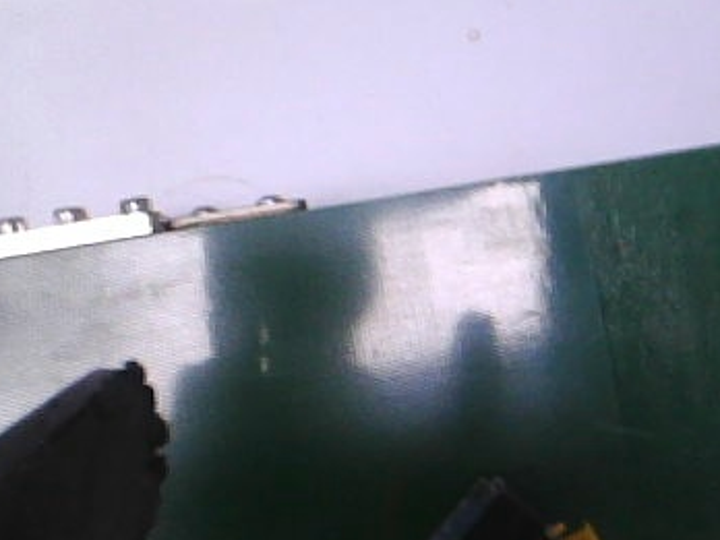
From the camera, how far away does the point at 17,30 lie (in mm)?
309

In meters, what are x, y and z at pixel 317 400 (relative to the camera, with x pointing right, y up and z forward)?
(-0.010, -0.030, 0.244)

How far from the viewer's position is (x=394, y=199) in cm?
24.5

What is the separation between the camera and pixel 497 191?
0.806ft

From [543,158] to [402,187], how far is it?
45 millimetres

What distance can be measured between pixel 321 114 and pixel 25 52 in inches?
3.43

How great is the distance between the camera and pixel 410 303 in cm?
24.5

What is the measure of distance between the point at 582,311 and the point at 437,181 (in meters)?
0.081

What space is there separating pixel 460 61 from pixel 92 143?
4.45 inches

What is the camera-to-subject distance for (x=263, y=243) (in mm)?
244

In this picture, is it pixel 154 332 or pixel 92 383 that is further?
pixel 154 332

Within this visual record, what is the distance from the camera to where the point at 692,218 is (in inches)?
9.76

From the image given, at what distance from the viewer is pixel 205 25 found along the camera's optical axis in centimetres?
31.1

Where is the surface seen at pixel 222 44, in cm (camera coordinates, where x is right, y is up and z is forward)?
(-4.2, 6.9, 31.1)

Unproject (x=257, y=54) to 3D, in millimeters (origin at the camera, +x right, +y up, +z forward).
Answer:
(-31, 66, 311)

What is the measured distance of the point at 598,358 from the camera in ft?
0.809

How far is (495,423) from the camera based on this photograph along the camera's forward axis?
0.805 ft

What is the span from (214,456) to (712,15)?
208 mm

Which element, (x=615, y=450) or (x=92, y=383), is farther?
(x=615, y=450)

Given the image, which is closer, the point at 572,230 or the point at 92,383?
the point at 92,383

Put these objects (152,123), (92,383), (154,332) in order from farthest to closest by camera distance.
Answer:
(152,123), (154,332), (92,383)

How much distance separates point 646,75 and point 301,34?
0.363 feet

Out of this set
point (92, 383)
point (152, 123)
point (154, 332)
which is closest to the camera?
point (92, 383)
